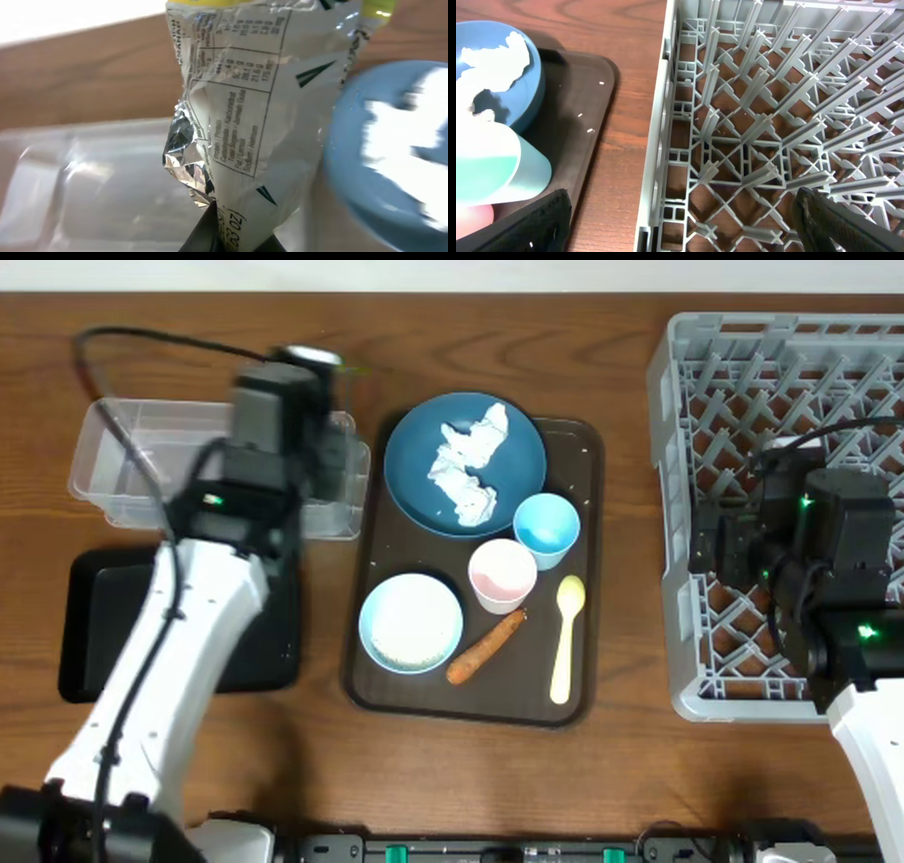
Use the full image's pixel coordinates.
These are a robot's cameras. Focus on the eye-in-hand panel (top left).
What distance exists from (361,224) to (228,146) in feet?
0.85

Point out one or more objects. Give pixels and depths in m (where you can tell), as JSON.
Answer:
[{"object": "clear tub", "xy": [77, 187]}, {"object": "dark blue plate", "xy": [392, 142], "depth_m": 0.275}]

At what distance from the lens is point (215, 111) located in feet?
0.23

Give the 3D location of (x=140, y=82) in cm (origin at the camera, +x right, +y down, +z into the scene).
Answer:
(-13.1, -6.8, 38.2)

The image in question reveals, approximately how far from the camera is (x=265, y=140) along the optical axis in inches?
2.48

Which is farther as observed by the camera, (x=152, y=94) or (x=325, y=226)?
(x=152, y=94)

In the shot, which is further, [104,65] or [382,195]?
[104,65]

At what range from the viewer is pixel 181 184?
12.17 inches

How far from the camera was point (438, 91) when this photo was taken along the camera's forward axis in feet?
0.83

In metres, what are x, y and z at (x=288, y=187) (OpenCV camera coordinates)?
(0.017, 0.017, 0.064)

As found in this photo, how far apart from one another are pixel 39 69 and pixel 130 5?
0.20 m

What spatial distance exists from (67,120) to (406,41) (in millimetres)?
507

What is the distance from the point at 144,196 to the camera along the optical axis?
1.027 feet

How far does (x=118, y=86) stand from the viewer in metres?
0.39

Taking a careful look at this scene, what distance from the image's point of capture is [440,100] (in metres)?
0.26

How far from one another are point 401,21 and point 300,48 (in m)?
0.38

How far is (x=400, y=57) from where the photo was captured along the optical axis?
1.038 feet

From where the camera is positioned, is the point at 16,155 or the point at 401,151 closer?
the point at 401,151
